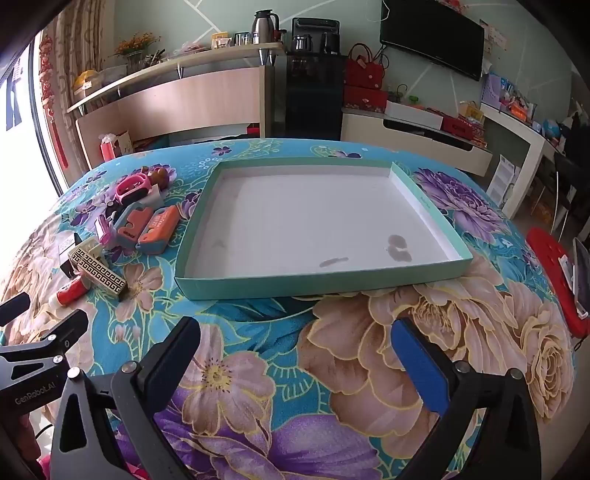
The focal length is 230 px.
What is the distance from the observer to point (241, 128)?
57.04 inches

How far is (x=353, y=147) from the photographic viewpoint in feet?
1.433

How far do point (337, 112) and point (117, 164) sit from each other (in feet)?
3.772

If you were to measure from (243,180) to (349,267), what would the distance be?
0.717 feet

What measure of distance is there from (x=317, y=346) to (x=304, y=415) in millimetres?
55

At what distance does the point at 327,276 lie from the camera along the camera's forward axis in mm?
176

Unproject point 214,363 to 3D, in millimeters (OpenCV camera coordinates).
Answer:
(-60, 82, 148)

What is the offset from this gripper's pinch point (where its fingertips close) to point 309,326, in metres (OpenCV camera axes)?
(0.011, 0.021, 0.044)

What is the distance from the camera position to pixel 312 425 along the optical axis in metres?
0.120

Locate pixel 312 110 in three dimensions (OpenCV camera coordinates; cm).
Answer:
(10.4, -82.5, 110.9)

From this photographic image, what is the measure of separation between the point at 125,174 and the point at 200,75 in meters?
1.183

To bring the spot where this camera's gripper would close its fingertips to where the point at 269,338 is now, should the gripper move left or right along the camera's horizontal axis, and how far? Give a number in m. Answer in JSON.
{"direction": "left", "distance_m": 0.020}

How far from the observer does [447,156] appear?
4.097 ft

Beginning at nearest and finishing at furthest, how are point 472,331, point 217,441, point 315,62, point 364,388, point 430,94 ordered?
point 217,441
point 364,388
point 472,331
point 315,62
point 430,94

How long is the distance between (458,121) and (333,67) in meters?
1.045

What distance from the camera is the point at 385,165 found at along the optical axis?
13.66 inches

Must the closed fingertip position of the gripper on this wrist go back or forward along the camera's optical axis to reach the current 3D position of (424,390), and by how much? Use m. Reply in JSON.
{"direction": "back", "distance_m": 0.065}

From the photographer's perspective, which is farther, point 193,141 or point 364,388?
point 193,141

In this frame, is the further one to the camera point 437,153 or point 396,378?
point 437,153

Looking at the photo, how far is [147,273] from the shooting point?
0.676ft

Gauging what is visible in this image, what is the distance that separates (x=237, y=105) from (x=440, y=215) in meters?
1.448

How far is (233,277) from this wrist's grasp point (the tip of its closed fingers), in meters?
0.064

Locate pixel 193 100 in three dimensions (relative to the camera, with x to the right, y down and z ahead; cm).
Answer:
(-67.7, -102.6, 115.2)

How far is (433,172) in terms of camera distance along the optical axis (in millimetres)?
384

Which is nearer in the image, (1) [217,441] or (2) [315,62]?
(1) [217,441]

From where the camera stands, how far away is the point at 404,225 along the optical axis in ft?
0.874

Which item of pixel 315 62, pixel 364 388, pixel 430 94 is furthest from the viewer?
pixel 430 94
